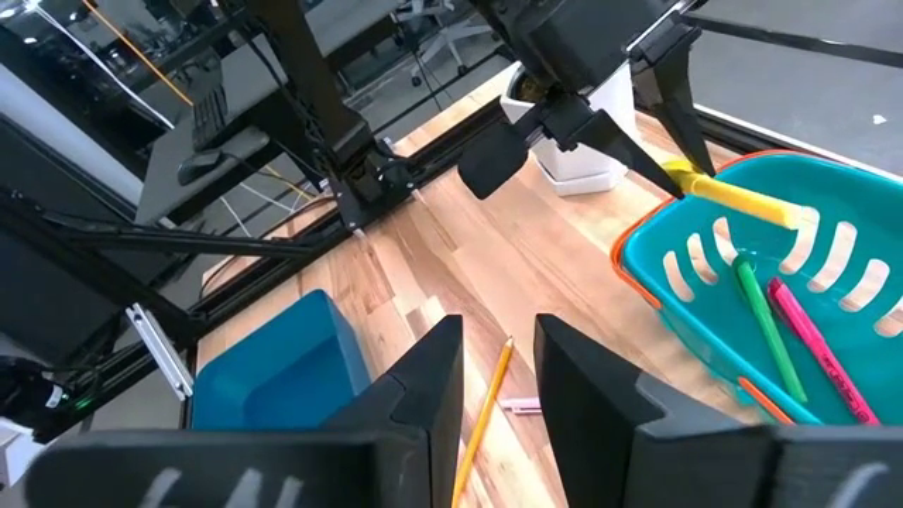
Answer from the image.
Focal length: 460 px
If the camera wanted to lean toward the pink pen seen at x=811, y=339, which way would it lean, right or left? right
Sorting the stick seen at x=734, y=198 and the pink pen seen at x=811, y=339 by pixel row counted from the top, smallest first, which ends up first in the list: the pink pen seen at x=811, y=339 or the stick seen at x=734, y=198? the stick
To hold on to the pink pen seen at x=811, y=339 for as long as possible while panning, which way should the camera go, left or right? right
